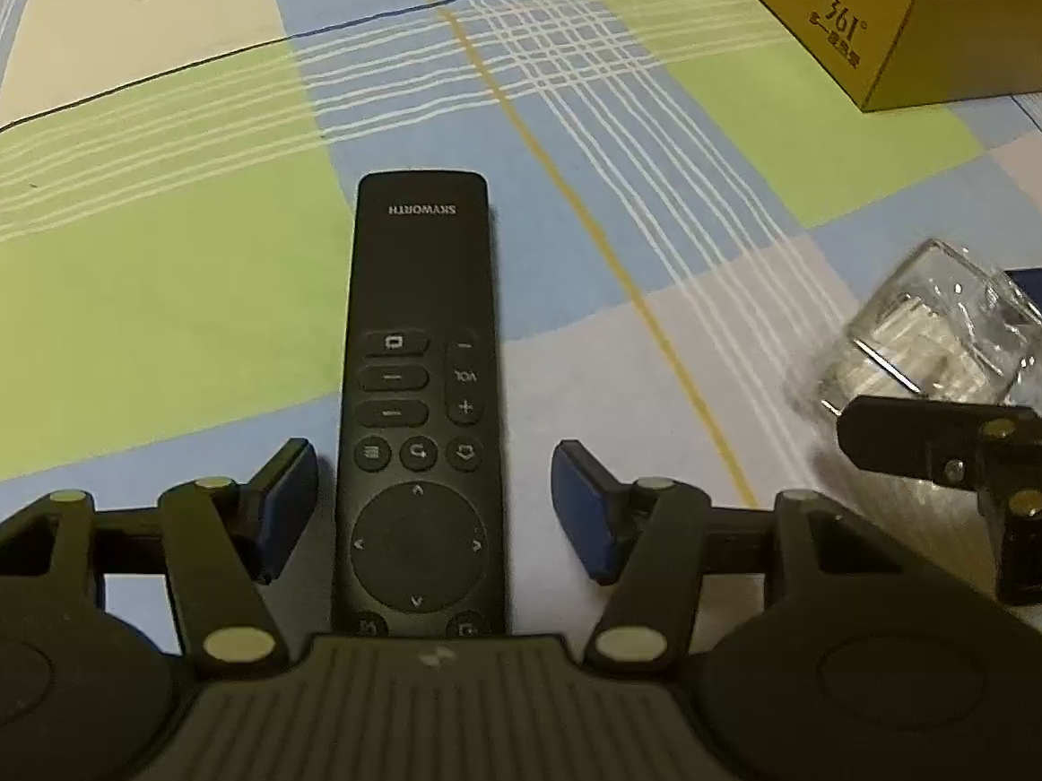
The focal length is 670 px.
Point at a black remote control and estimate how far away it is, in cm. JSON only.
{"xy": [419, 566], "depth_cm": 13.3}
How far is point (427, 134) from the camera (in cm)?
23.6
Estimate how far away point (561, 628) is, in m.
0.143
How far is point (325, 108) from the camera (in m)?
0.245
